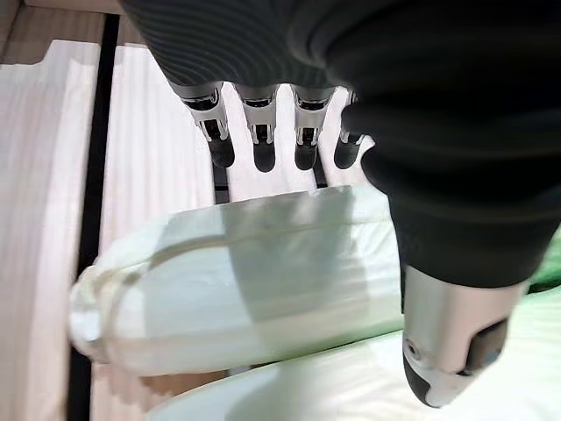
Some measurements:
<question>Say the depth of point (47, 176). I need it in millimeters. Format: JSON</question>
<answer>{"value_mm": 169}</answer>
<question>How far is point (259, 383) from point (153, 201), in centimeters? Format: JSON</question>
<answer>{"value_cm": 13.4}</answer>
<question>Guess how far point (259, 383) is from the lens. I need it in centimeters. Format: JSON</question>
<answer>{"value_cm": 9.4}</answer>
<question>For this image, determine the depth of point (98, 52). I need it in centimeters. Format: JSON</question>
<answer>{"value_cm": 20.7}</answer>
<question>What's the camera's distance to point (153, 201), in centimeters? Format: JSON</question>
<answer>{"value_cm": 17.8}</answer>
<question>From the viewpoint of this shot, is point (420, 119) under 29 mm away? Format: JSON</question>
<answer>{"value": false}</answer>
